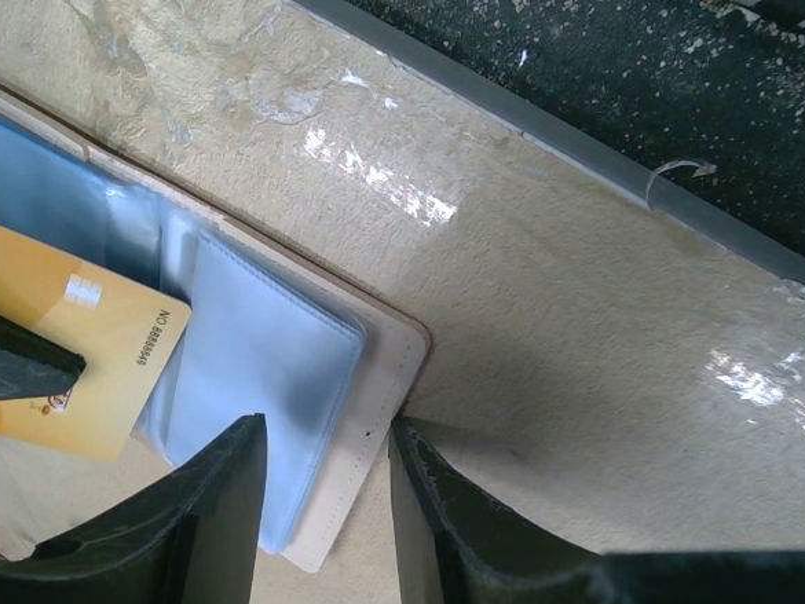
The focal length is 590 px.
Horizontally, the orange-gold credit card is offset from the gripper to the left.
